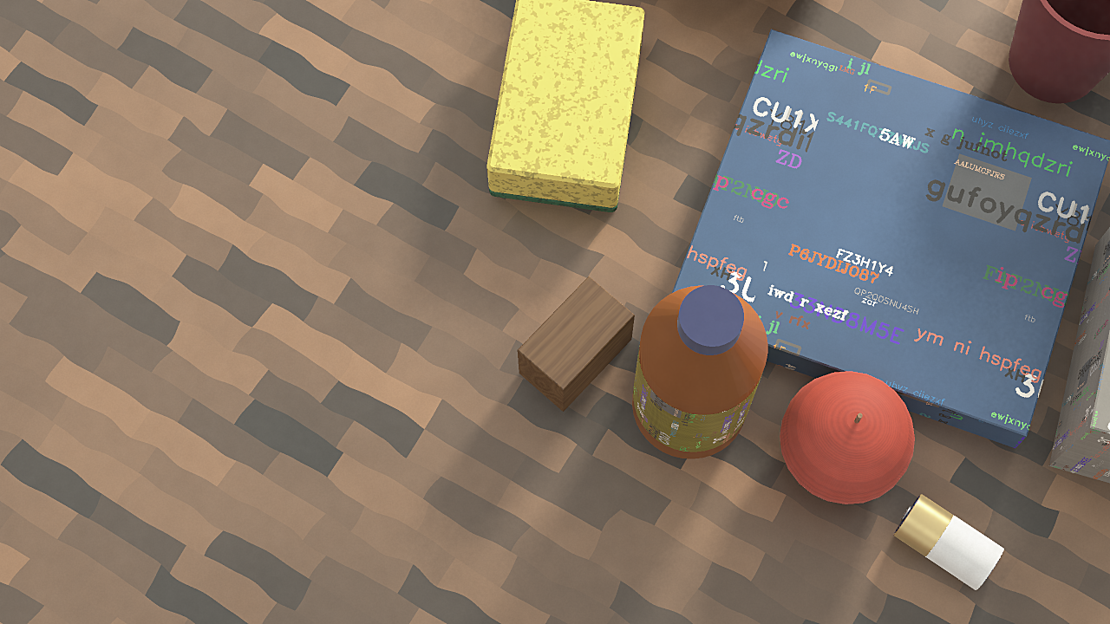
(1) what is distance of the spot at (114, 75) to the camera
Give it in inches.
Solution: Approximately 39.5 inches.
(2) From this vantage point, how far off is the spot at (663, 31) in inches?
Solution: Approximately 39.9 inches.
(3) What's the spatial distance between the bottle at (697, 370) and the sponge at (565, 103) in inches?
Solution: Approximately 8.1 inches.
